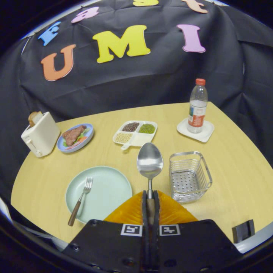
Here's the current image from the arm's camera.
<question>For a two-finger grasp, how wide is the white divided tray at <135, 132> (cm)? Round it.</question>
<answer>~18 cm.</answer>
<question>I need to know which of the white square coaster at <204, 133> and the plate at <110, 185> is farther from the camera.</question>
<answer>The white square coaster.</answer>
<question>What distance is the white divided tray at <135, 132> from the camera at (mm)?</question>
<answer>~468 mm.</answer>
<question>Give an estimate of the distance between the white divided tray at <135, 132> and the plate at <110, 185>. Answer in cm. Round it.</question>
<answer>~25 cm.</answer>
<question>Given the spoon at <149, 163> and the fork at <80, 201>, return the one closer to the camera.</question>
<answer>The spoon.</answer>
